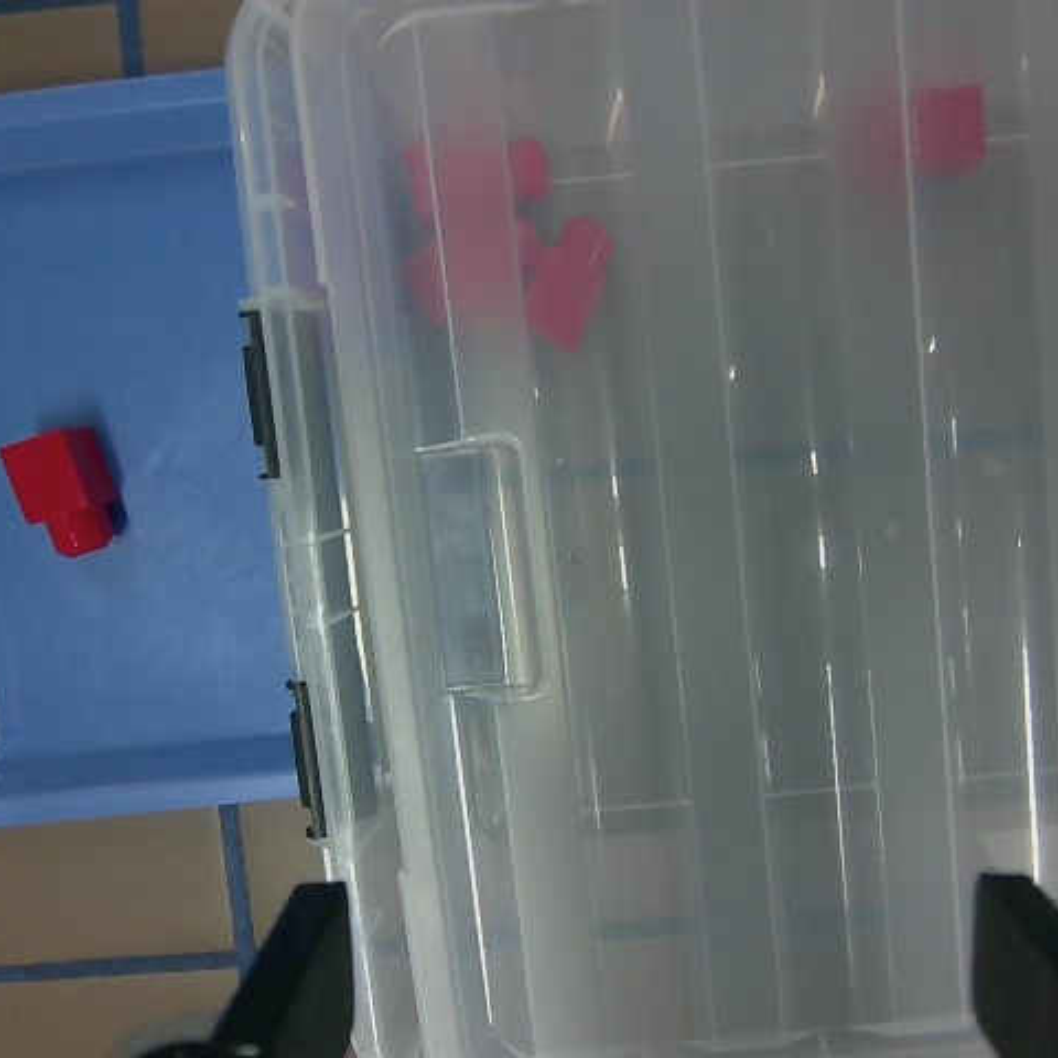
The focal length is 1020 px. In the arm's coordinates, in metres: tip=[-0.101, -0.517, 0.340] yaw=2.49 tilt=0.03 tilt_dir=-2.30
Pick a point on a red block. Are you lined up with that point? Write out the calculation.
Red block: at (65, 486)
Spot straight below the gripper: (606, 596)
Gap right in the picture: about -0.244 m
Gap up in the picture: about 0.059 m
Picture right, in the arm's axes = (cos(yaw), sin(yaw)) = (cos(2.49), sin(2.49)) = (-0.795, 0.606)
Picture up, in the arm's axes = (-sin(yaw), cos(yaw)) = (-0.606, -0.795)
Move = gap right * picture right + gap up * picture up = -0.244 * (-0.795, 0.606) + 0.059 * (-0.606, -0.795) = (0.158, -0.195) m
Goal = tip + move = (-0.101, -0.517) + (0.158, -0.195) = (0.057, -0.712) m
Length of the move = sqrt(0.158^2 + (-0.195)^2) = 0.251 m
Lined up (within 0.02 m)? 0.251 >= 0.02, so no
